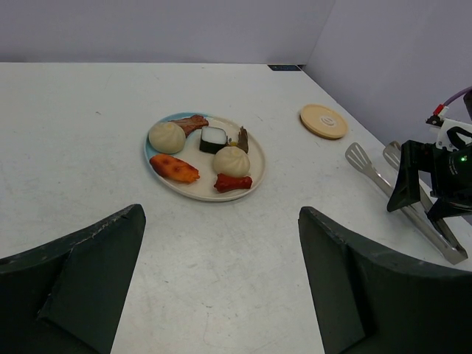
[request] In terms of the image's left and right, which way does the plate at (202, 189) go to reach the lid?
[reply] right
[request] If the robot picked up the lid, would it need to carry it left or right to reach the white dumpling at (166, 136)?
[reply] left
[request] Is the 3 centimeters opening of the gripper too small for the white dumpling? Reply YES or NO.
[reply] YES
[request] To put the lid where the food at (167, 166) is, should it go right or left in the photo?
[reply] left
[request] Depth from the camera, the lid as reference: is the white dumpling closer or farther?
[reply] closer
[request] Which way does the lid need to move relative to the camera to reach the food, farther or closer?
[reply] closer
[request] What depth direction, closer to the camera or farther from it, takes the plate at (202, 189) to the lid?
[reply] farther
